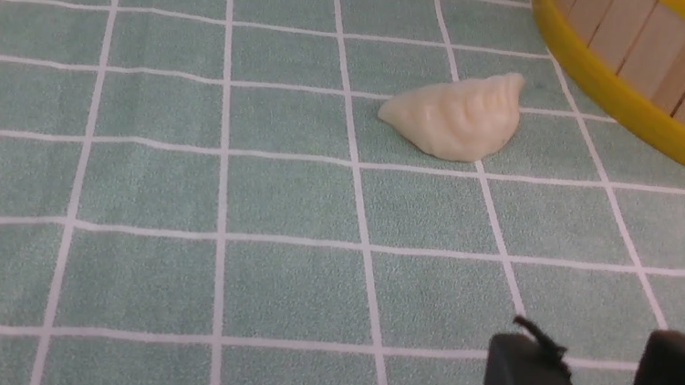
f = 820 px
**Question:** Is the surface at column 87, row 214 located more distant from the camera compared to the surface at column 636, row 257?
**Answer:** no

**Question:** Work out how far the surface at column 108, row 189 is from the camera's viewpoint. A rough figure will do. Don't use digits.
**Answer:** twenty-seven centimetres

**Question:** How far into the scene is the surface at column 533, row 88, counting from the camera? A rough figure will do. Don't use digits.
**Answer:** thirty-six centimetres

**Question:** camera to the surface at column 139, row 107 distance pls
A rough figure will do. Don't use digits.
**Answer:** thirty centimetres

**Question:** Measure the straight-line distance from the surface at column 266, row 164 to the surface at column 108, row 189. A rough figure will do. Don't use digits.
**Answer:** six centimetres

